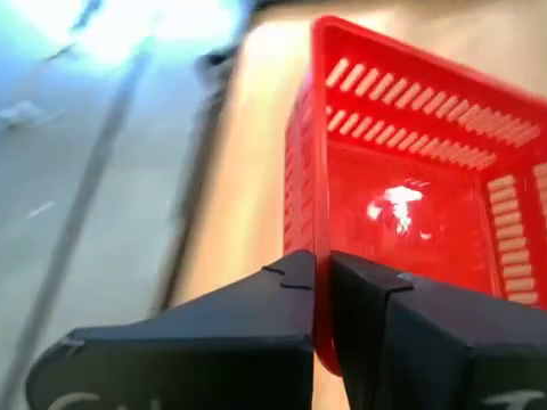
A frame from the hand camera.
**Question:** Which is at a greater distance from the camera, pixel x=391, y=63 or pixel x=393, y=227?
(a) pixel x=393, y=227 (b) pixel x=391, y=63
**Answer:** a

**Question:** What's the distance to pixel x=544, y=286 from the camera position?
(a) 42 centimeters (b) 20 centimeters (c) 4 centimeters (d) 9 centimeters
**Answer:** b

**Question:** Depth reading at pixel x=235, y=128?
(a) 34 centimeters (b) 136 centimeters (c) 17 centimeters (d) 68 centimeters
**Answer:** d

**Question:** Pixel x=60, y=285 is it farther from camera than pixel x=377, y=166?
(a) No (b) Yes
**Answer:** b

